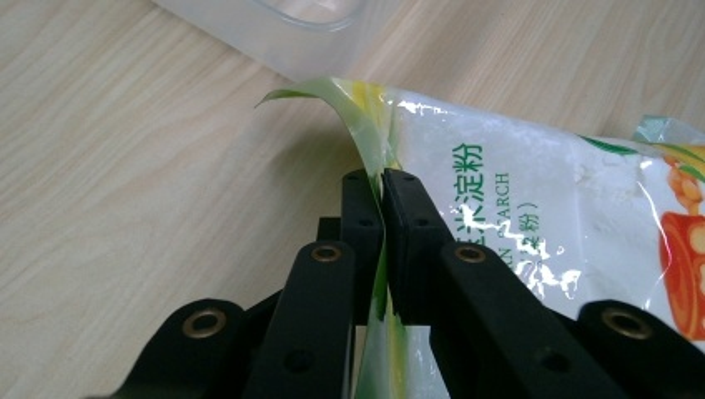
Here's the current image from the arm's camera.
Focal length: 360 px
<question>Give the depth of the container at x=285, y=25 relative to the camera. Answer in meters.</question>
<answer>0.14 metres</answer>
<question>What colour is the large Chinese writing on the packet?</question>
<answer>green</answer>
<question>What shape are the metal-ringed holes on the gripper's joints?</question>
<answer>round</answer>
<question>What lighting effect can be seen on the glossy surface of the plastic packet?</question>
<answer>bright glare reflections</answer>
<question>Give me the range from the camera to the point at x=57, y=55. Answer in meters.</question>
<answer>0.18 metres</answer>
